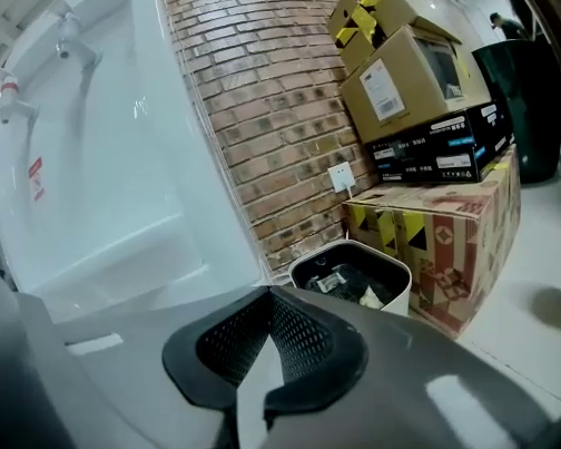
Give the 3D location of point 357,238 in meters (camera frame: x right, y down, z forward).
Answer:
(0.255, 0.051, 0.535)

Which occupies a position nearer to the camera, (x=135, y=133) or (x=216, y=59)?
(x=135, y=133)

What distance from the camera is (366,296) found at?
0.312 m

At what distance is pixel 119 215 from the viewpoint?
0.100 metres

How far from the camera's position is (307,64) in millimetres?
452

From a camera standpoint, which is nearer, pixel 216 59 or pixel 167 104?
pixel 167 104

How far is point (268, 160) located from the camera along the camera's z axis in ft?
1.646

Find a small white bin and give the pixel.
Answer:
(351, 273)

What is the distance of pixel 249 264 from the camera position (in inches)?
4.19

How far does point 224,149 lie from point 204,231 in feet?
1.499

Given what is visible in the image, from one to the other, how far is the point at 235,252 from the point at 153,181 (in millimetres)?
79

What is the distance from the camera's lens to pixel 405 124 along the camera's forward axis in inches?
13.37

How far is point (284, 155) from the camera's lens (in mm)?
508

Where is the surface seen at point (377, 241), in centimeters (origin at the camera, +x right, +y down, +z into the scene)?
(27.1, 5.1, 43.9)

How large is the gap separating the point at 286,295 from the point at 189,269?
0.204 ft

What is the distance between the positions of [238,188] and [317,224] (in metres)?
0.290

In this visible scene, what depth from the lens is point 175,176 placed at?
88 mm

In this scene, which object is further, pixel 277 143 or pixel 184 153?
pixel 277 143
